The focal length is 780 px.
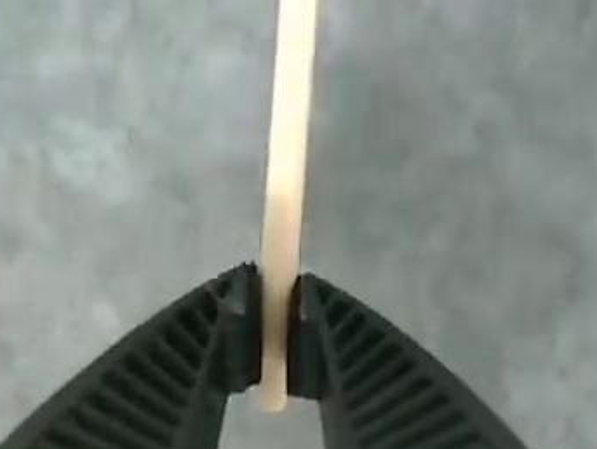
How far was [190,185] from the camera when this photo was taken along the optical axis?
153 mm

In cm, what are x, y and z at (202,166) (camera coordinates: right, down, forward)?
(-1.9, -1.1, 15.3)

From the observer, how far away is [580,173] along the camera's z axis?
0.164 m

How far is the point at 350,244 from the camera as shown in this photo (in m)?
0.160

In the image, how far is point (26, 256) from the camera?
5.94 inches

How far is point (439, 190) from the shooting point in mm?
161

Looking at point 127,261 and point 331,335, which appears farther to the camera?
point 127,261

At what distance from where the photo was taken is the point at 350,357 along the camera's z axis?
0.111 metres

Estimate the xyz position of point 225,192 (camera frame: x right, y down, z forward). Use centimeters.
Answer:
(-1.4, -0.6, 15.5)

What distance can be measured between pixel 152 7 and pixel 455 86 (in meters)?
0.062

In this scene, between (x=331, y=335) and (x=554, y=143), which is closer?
(x=331, y=335)

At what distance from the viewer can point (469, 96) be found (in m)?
0.159

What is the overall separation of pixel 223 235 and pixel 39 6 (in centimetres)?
5.5

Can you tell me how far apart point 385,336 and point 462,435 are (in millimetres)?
22

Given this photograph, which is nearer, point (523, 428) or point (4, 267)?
point (4, 267)

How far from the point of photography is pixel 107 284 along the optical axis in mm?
154

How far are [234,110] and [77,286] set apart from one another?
0.147ft

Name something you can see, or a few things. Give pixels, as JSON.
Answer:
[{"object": "wooden chopstick", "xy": [293, 46]}]
